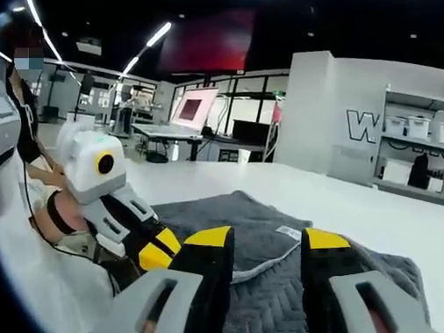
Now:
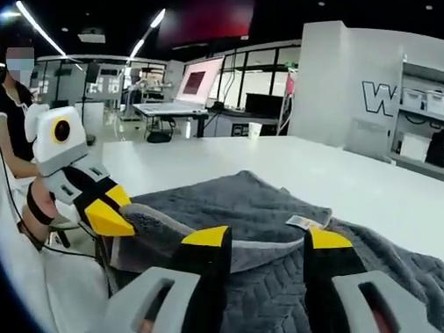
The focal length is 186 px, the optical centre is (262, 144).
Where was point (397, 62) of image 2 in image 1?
[381, 91]
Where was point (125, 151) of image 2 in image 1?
[127, 167]
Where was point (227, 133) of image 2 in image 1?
[215, 158]
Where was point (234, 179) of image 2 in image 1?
[230, 197]
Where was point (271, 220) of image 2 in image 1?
[264, 228]
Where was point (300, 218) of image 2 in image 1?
[287, 228]
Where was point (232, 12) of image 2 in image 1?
[230, 46]
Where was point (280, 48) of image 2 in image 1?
[269, 77]
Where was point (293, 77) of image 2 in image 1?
[280, 105]
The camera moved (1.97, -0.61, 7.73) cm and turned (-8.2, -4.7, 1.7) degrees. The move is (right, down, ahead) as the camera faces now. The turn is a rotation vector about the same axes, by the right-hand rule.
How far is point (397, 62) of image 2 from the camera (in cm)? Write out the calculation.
In image 1: (381, 91)
Lens distortion: too large to triangulate
Depth ≈ 199.8 cm
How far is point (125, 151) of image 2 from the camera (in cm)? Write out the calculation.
In image 1: (127, 167)
Lens distortion: too large to triangulate
Depth ≈ 44.8 cm
